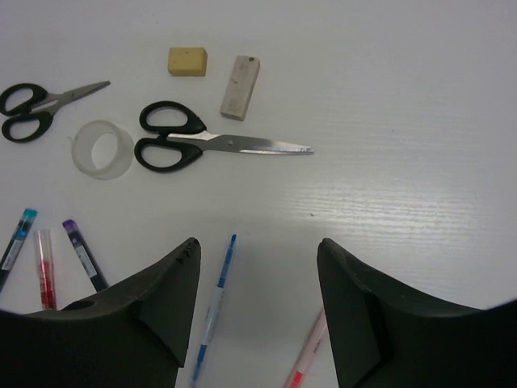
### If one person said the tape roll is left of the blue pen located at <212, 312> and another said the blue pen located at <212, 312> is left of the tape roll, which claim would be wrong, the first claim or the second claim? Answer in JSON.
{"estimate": "the second claim"}

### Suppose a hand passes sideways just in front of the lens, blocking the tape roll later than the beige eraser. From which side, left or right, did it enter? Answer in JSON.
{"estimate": "right"}

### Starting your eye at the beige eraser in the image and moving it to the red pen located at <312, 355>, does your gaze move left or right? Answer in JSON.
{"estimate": "right"}

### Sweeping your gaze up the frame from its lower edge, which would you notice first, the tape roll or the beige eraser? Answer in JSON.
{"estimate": "the tape roll"}

